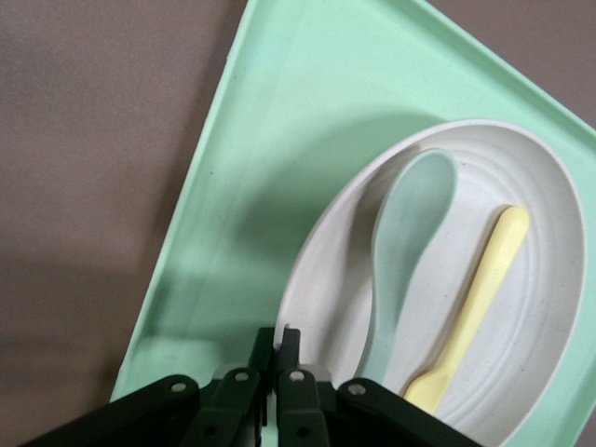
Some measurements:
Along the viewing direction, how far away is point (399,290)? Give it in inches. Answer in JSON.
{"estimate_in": 6.4}
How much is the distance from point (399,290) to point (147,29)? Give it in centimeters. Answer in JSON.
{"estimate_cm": 14.8}
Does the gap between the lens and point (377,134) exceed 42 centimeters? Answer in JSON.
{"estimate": false}
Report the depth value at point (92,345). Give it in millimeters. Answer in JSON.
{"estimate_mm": 159}
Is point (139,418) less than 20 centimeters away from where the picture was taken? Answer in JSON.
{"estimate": true}
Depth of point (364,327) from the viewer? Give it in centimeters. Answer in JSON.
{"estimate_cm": 17.9}
